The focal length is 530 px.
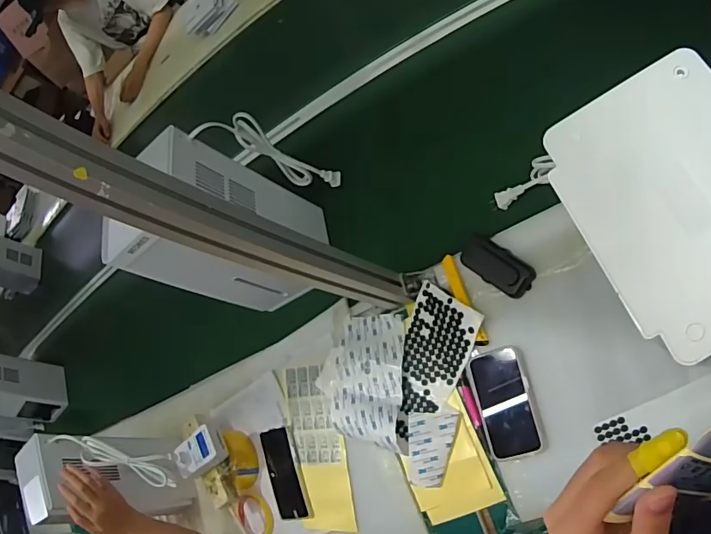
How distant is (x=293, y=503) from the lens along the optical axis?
0.839 m

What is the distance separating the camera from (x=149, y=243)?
695 mm

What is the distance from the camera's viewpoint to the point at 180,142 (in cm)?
69.3

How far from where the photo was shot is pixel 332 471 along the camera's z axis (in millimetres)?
809

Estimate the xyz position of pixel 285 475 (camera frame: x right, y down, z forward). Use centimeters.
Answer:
(-13.8, 34.9, 85.5)

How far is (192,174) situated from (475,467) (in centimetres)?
54.5

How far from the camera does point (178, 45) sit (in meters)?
1.433

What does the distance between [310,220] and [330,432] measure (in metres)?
0.354

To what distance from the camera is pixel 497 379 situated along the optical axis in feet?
2.254

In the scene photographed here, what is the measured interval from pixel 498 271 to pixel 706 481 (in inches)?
20.58

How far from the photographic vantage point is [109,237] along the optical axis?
715mm

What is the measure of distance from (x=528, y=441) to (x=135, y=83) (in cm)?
154.4

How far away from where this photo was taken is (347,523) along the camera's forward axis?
2.556 ft

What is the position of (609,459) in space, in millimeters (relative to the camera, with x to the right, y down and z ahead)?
(113, 94, 216)

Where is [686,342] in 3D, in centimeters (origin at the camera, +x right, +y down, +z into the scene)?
(19.5, 5.0, 27.3)

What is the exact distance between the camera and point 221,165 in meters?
0.753
